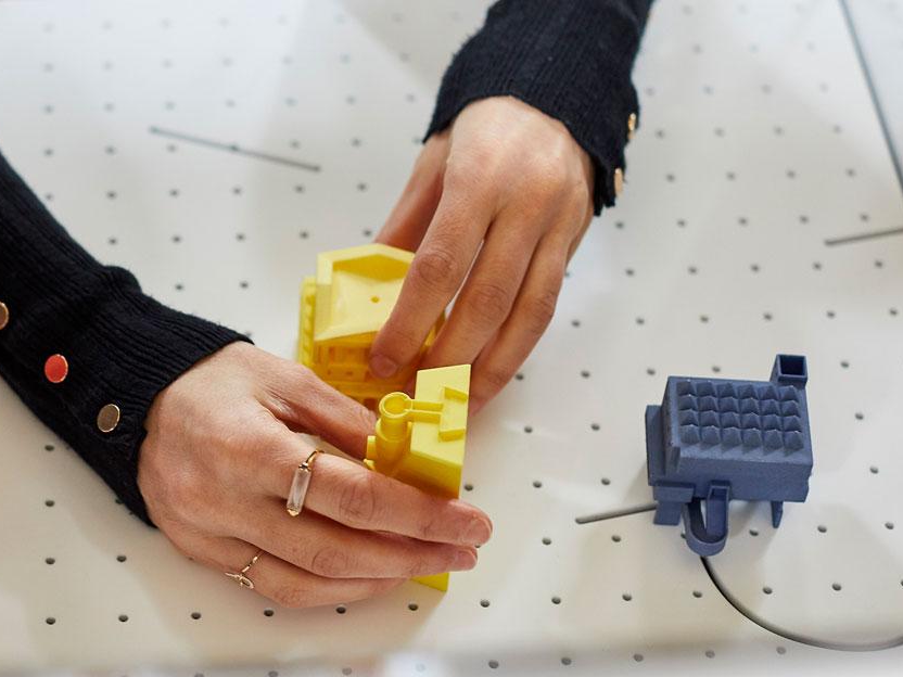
Prompt: Tell me if the yellow plastic block located at (424, 438) would slide into a 2 centimetres opening without touching the sides. Write 1 for yes and 0 for no.
Response: 0

Prompt: What's the physical length of the yellow plastic block located at (424, 438)? Tell me briefly.
Response: 10 centimetres.

Prompt: Not the length, the width: how wide is the navy plastic model located at (727, 449)? Tell me briefly.
Response: Approximately 9 centimetres.

Prompt: I'd like to know the distance between the navy plastic model located at (727, 449) and the yellow plastic block located at (424, 438). Tell me briefly.
Response: About 18 centimetres, straight-line.

